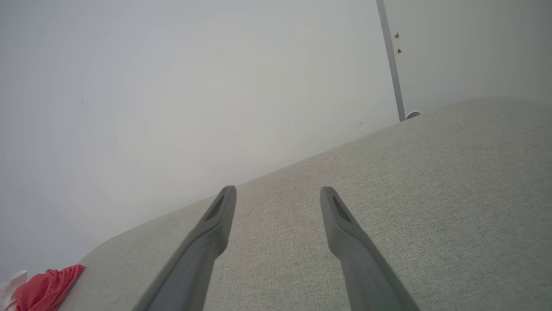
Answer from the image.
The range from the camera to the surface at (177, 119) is 581 mm.
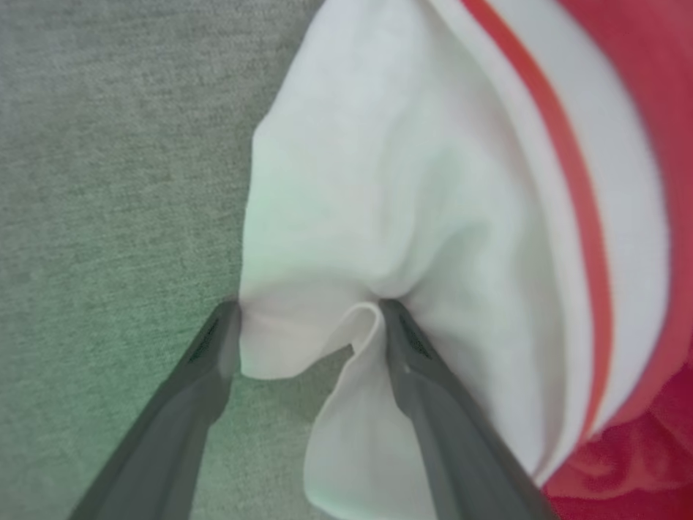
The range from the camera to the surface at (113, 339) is 89 mm.
